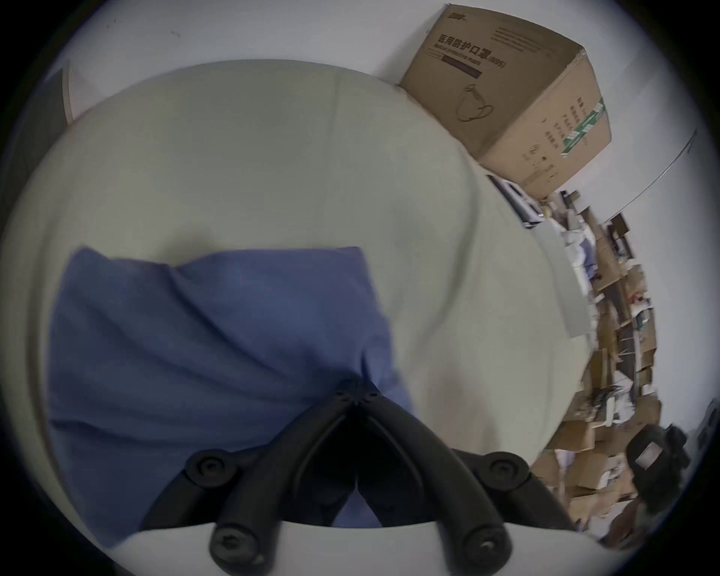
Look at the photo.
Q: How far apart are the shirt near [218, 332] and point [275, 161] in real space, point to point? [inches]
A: 6.8 inches
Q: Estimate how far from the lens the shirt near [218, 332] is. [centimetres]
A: 10.1 centimetres
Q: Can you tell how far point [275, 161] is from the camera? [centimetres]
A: 18.1 centimetres
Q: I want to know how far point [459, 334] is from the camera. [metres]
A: 0.179 metres
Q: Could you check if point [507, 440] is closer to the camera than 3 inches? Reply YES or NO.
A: NO
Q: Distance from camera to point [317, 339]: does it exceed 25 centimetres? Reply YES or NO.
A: NO
